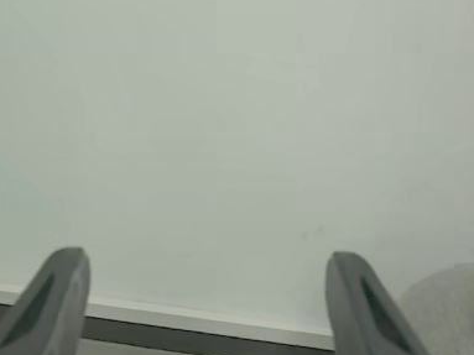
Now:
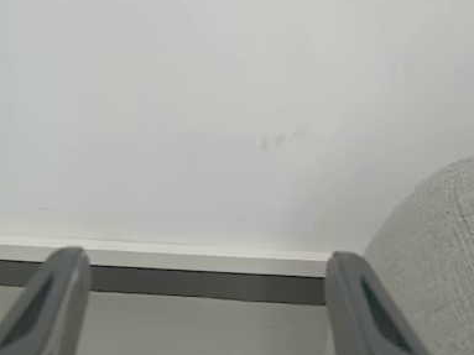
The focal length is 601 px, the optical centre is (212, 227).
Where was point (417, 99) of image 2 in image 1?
[423, 210]
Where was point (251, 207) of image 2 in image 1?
[281, 286]
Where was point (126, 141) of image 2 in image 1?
[183, 224]
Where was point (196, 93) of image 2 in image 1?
[244, 191]
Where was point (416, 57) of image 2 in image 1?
[423, 178]
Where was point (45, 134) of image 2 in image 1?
[118, 213]
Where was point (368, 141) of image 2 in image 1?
[381, 240]
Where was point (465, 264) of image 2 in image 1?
[442, 343]
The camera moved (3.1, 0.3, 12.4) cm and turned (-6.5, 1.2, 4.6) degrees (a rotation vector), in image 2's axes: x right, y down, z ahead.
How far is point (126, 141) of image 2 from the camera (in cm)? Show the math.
Same point in image 1: (183, 224)
Lens distortion: small
Corrected for the turn = (183, 224) rotated by (6.5, -1.2, -4.6) degrees = (167, 158)
Shift in x = 167 - 126 = 41 px
Pixels from centre = 167 - 212 = -45 px
Depth = (focal length * move right - pixels from centre * move ahead) / shift = (601 * 3.1 - (-45) * 12.4) / 41 = (1863.1 - (-558)) / 41 = 2421.1 / 41 = 59.1 cm
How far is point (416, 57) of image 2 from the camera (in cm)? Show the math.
Same point in image 1: (423, 178)
Lens distortion: small
Corrected for the turn = (423, 178) rotated by (6.5, -1.2, -4.6) degrees = (405, 93)
Shift in y = 93 - 57 = 36 px
Pixels from centre = 93 - 227 = -134 px
Depth = (focal length * move down - pixels from centre * move ahead) / shift = (601 * 0.3 - (-134) * 12.4) / 36 = (180.3 - (-1661.6)) / 36 = 1841.9 / 36 = 51.2 cm
